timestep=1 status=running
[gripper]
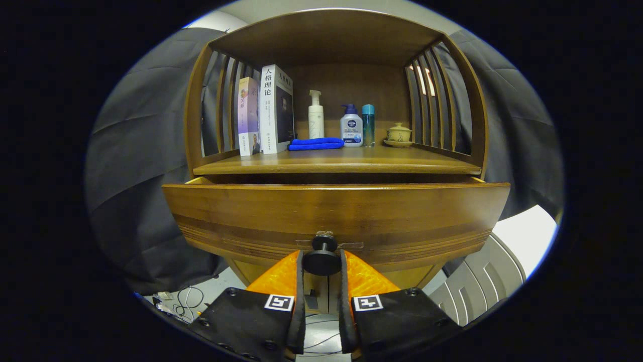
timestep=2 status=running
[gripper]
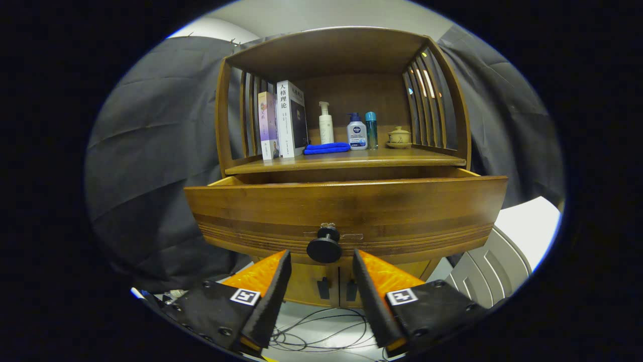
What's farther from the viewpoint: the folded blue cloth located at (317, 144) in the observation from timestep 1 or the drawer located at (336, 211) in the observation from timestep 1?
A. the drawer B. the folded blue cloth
B. the folded blue cloth

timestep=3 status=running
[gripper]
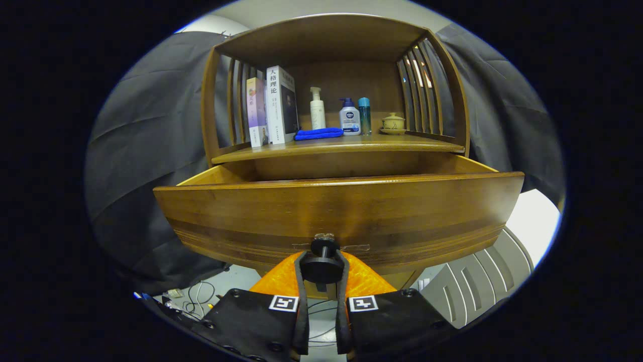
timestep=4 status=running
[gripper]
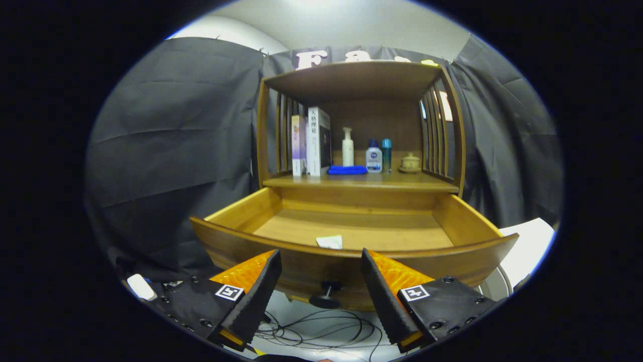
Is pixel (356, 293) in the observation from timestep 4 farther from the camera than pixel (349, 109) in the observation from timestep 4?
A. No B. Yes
A. No

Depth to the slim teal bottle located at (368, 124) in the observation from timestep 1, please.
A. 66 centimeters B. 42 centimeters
B. 42 centimeters

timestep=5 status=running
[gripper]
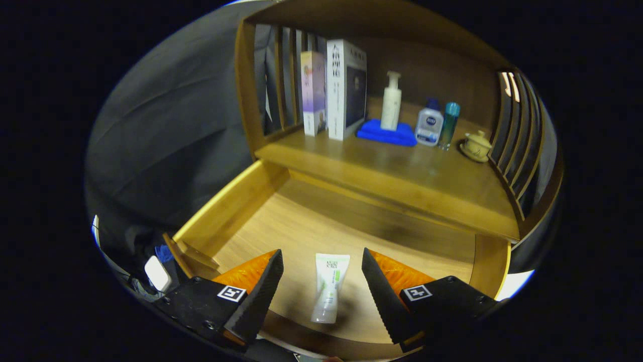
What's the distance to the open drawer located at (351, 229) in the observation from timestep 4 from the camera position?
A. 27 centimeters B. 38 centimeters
B. 38 centimeters

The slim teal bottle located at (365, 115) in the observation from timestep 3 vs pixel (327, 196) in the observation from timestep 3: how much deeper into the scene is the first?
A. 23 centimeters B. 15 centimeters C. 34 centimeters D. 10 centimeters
C. 34 centimeters

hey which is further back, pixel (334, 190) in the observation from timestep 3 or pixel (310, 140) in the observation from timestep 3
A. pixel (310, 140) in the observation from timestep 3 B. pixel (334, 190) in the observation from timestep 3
A. pixel (310, 140) in the observation from timestep 3

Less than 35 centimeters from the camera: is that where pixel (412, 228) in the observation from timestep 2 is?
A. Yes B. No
A. Yes

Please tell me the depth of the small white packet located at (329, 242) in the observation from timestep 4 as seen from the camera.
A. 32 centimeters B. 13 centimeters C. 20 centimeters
A. 32 centimeters

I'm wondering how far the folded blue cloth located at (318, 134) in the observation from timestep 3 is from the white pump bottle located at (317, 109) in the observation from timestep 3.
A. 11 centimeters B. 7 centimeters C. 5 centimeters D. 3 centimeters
A. 11 centimeters

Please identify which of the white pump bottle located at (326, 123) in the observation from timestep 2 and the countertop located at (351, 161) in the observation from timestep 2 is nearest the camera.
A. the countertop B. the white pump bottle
A. the countertop

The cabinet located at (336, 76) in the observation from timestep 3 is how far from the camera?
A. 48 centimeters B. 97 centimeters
A. 48 centimeters

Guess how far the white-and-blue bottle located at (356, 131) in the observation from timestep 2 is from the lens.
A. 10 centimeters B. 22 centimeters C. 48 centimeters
C. 48 centimeters

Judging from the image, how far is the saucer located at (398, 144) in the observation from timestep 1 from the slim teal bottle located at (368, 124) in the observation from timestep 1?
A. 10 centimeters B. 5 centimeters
A. 10 centimeters

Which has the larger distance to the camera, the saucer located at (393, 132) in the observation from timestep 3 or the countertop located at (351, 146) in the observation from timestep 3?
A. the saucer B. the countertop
A. the saucer

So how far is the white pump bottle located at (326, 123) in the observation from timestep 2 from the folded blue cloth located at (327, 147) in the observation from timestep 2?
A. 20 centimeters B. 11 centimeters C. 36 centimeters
B. 11 centimeters

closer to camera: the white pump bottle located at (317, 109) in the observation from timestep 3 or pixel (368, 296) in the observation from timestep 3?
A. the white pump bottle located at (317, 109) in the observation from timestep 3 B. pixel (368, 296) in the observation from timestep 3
B. pixel (368, 296) in the observation from timestep 3

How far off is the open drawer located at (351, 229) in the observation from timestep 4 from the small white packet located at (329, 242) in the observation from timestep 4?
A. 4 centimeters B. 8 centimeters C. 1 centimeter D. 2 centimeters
B. 8 centimeters

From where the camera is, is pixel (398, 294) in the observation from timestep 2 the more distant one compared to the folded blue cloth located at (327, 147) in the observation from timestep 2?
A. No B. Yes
A. No

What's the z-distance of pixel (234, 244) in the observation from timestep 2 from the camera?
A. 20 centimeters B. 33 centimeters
A. 20 centimeters

